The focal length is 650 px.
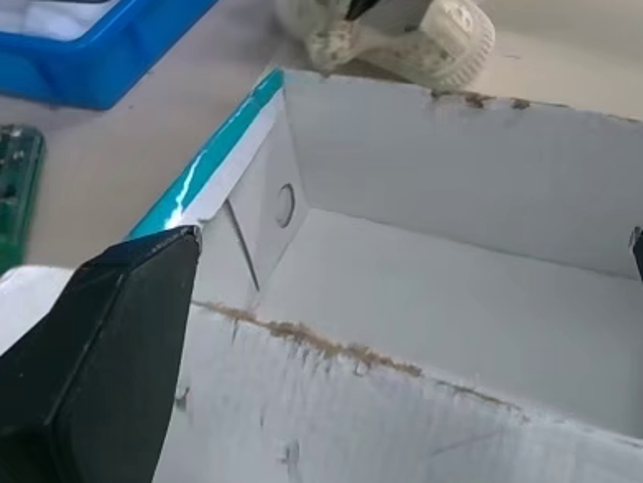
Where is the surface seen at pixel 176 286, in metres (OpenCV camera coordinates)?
(-0.020, 0.006, 0.091)

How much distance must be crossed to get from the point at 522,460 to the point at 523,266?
16.5 centimetres

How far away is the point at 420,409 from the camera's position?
156 millimetres

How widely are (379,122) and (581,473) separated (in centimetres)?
17.8

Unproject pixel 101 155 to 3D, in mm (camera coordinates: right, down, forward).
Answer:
(-137, -54, 411)

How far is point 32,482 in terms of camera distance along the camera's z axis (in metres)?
0.06

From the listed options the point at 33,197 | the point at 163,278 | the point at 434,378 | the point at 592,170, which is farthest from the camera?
the point at 33,197

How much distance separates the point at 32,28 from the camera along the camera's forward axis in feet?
1.62

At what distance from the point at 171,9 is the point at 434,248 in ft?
0.95

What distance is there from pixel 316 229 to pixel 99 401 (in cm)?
26.4

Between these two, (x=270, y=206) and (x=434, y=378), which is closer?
(x=434, y=378)

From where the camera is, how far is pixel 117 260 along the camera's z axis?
80mm

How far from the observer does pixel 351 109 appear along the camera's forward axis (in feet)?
0.93

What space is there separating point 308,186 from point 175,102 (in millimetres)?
156

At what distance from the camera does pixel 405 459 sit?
0.15 m

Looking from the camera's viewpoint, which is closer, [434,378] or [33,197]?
[434,378]

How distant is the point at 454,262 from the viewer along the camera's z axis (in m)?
0.31

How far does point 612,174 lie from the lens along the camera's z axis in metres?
0.25

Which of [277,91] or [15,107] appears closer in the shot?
[277,91]

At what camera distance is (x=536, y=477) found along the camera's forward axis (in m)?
0.14

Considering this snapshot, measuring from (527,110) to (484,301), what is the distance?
8.7cm

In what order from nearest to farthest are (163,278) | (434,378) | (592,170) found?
1. (163,278)
2. (434,378)
3. (592,170)

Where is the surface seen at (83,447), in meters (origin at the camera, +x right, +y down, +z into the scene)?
(-0.023, 0.020, 0.064)
